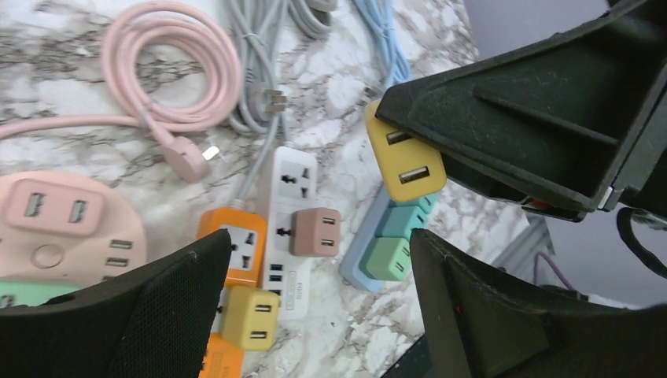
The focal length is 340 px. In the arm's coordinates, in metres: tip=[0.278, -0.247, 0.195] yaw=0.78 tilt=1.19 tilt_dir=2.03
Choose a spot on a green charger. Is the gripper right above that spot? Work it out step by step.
Green charger: pixel (21, 293)
Where the gripper would land: (192, 249)
Error right in the image ≈ -0.100 m
Error up in the image ≈ -0.027 m
Image right, in the arm's axes = (cos(yaw), sin(yaw)) = (cos(0.78), sin(0.78)) = (0.711, 0.703)
Image up, in the arm's axes = (-sin(yaw), cos(yaw)) = (-0.703, 0.711)
Move = error right × image right + error up × image up = -0.100 × (0.711, 0.703) + (-0.027) × (-0.703, 0.711) = (-0.052, -0.089) m
New position = tip + move = (0.278, -0.247) + (-0.052, -0.089) = (0.226, -0.336) m
Distance to move = √((-0.052)² + (-0.089)²) = 0.103 m
Lined up (within 0.02 m)? 0.103 ≥ 0.02, so no
